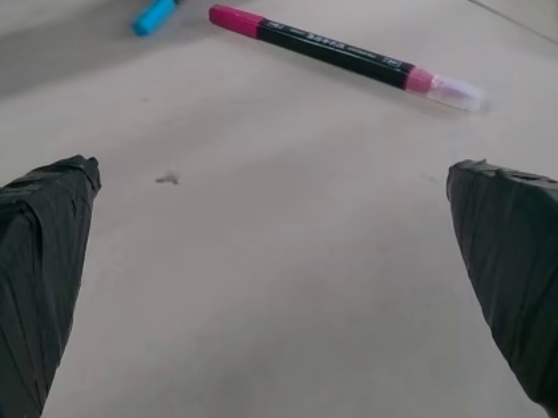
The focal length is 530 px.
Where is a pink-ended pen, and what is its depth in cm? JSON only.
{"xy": [400, 73], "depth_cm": 22.9}
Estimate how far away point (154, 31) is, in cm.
27.9
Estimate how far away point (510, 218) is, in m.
0.08
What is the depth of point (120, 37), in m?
0.28
